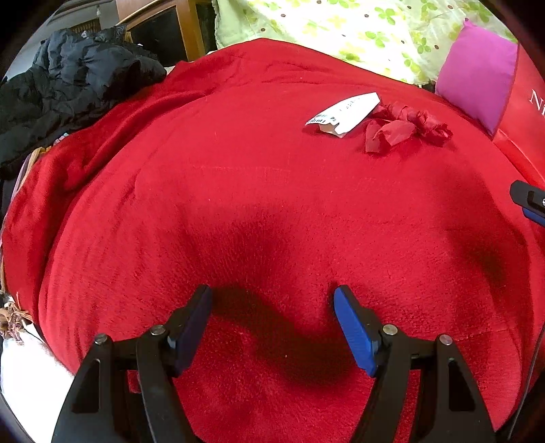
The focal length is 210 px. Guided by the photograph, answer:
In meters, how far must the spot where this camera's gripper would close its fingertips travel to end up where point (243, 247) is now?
0.032

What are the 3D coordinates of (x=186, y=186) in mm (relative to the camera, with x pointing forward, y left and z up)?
(180, 78, 42)

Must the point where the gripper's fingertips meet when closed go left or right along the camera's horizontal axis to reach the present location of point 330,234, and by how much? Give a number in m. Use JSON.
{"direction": "right", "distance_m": 0.041}

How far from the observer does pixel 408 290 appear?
113 mm

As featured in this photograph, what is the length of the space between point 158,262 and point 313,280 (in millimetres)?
111

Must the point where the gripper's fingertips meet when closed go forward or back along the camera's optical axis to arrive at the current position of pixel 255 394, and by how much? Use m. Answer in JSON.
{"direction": "back", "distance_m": 0.041}

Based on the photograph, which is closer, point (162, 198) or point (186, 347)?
point (186, 347)

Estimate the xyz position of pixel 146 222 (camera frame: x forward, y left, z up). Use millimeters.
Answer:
(161, 109, 9)

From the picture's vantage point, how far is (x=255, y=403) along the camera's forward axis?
87 millimetres

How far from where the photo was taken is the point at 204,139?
0.744ft

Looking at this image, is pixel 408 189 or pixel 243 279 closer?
pixel 243 279

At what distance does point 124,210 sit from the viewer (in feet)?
0.569

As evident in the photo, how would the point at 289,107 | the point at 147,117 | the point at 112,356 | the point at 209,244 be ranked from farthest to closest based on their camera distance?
1. the point at 147,117
2. the point at 289,107
3. the point at 209,244
4. the point at 112,356

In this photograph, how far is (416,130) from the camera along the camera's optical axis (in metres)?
0.193

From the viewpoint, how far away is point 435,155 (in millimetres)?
181

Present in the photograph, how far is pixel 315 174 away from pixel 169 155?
171mm

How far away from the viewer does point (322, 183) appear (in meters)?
0.169

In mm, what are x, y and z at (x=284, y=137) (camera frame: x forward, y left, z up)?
(213, -16, 104)

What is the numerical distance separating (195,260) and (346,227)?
10.9 cm

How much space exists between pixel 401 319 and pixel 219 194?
6.53 inches

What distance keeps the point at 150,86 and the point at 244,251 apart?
556mm

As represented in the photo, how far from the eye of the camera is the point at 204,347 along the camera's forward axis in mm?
107

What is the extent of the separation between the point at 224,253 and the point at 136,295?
76mm

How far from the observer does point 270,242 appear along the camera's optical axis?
0.464ft

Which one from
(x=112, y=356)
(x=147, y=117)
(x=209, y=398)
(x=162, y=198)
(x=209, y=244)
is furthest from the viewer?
(x=147, y=117)

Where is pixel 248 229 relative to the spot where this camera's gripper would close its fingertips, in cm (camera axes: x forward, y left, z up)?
(1.8, 1.5, 3.7)

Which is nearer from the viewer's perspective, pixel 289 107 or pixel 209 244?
pixel 209 244
